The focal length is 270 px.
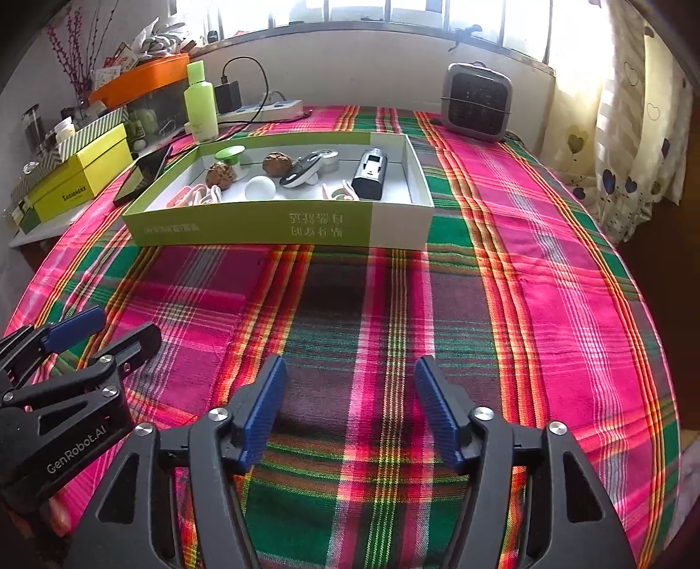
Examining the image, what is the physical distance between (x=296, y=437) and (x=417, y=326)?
0.082 metres

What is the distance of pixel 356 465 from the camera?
96mm

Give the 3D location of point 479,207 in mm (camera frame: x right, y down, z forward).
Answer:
(118, -77, 212)

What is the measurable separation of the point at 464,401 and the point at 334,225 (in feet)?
0.407

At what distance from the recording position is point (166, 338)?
132 millimetres

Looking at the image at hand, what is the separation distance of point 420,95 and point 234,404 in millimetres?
689

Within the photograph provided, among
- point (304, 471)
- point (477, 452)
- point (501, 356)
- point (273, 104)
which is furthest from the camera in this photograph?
point (273, 104)

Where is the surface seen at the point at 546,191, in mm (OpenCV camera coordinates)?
(253, -130, 257)

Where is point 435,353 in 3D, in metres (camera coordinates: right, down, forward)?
(0.044, 0.030, 0.129)

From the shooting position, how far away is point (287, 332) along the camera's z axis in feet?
0.450

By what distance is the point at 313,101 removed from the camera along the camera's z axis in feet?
1.753

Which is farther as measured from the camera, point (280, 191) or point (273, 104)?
point (273, 104)

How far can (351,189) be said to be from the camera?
7.53 inches

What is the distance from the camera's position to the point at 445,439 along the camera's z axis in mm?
72

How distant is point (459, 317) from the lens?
14.2 cm

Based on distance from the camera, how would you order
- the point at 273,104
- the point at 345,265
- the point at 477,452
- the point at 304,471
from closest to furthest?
the point at 477,452, the point at 304,471, the point at 345,265, the point at 273,104

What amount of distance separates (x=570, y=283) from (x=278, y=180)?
273mm

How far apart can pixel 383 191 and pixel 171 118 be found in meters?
0.642

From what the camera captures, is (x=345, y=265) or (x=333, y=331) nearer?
(x=333, y=331)

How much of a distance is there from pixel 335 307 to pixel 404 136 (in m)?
0.202

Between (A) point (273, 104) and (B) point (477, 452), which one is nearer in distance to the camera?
(B) point (477, 452)

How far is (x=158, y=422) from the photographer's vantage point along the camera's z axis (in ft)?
0.331

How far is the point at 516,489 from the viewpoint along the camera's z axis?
0.262 feet
